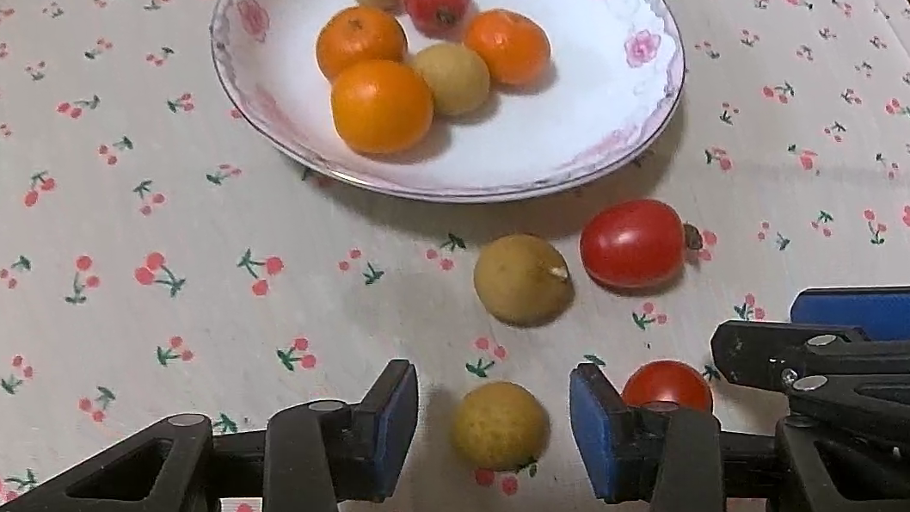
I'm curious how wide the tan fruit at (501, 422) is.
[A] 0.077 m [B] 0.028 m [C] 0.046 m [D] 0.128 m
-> [B] 0.028 m
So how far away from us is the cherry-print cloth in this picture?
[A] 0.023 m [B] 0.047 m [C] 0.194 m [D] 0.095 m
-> [C] 0.194 m
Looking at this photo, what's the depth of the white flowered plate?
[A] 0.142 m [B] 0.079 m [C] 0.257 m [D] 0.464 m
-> [C] 0.257 m
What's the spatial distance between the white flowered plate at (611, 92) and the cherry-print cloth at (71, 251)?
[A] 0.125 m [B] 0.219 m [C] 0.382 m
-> [B] 0.219 m
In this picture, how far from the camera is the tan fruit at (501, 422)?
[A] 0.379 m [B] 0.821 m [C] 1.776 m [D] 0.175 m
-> [D] 0.175 m
